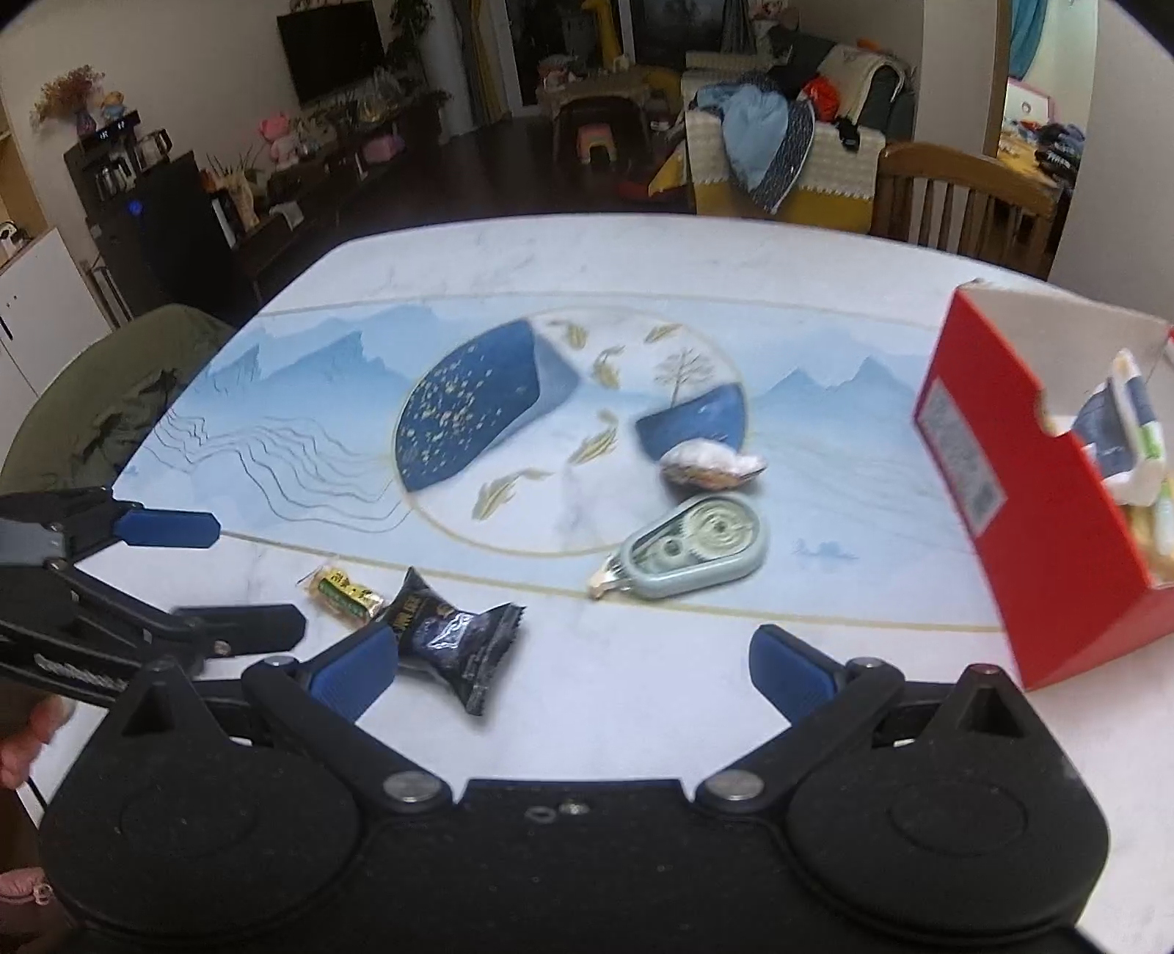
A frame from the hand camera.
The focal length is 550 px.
Operator: Find an open red box. Give the pixel, then the depth in millimeters. Not visible? Then just say "can't see it".
Robot: (1028, 500), 205mm
Operator: What does the white-wrapped snack seen at (712, 461) measure across? Not visible? Then just say "can't see it".
Robot: Approx. 26mm.
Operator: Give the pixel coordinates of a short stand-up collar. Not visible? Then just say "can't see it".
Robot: can't see it
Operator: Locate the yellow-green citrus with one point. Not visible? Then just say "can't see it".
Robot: can't see it
Operator: Point to the black snack packet. Not visible? Then just say "can't see it".
Robot: (456, 630)
